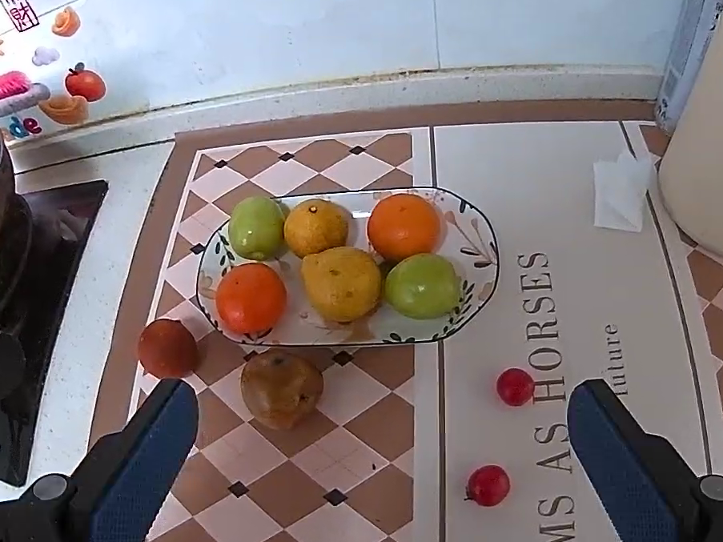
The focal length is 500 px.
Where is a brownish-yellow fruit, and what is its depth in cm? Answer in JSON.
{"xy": [282, 389], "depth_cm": 35.0}
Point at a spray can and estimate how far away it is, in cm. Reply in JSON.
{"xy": [696, 22], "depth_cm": 37.9}
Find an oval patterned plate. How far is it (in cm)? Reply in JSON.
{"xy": [490, 254], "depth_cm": 42.5}
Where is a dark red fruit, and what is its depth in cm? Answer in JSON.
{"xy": [167, 347], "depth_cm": 39.5}
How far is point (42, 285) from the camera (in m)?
0.506
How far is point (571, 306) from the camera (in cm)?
41.5
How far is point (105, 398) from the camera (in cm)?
42.1
